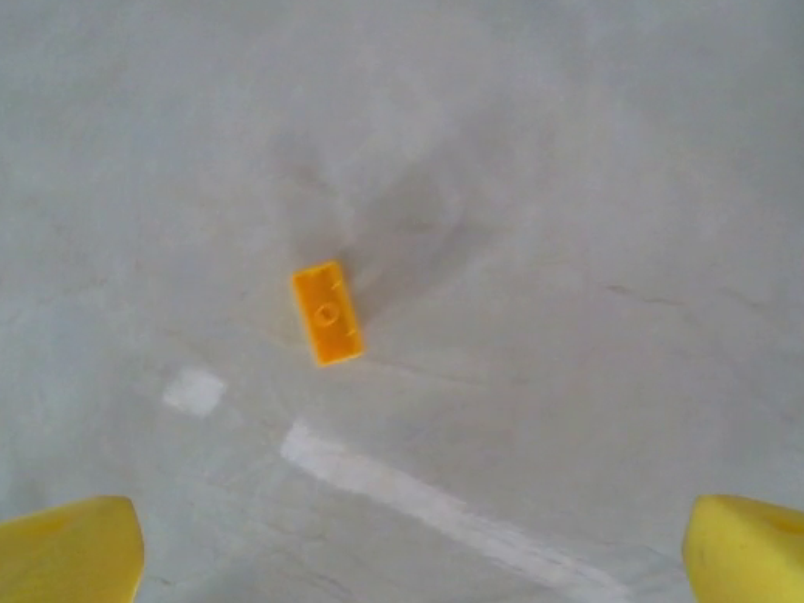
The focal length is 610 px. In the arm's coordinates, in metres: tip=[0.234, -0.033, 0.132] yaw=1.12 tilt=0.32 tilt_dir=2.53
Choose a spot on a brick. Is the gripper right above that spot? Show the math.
Brick: pixel (327, 313)
Where the gripper would land: (392, 352)
Gap right in the image ≈ -0.021 m
Gap up in the image ≈ 0.015 m
Image right, in the arm's axes = (cos(yaw), sin(yaw)) = (cos(1.12), sin(1.12)) = (0.436, 0.900)
Image up, in the arm's axes = (-sin(yaw), cos(yaw)) = (-0.900, 0.436)
Move = gap right × image right + gap up × image up = -0.021 × (0.436, 0.900) + 0.015 × (-0.900, 0.436) = (-0.023, -0.012) m
New position = tip + move = (0.234, -0.033) + (-0.023, -0.012) = (0.211, -0.045) m
Length of the move = √((-0.023)² + (-0.012)²) = 0.026 m
Lined up (within 0.02 m)? 0.026 ≥ 0.02, so no
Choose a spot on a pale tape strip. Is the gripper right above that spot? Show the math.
Pale tape strip: pixel (448, 516)
Where the gripper would land: (392, 352)
Gap right in the image ≈ 0.019 m
Gap up in the image ≈ -0.063 m
Image right, in the arm's axes = (cos(yaw), sin(yaw)) = (cos(1.12), sin(1.12)) = (0.436, 0.900)
Image up, in the arm's axes = (-sin(yaw), cos(yaw)) = (-0.900, 0.436)
Move = gap right × image right + gap up × image up = 0.019 × (0.436, 0.900) + (-0.063) × (-0.900, 0.436) = (0.065, -0.010) m
New position = tip + move = (0.234, -0.033) + (0.065, -0.010) = (0.299, -0.043) m
Length of the move = √(0.065² + (-0.010)²) = 0.066 m
Lined up (within 0.02 m)? 0.066 ≥ 0.02, so no
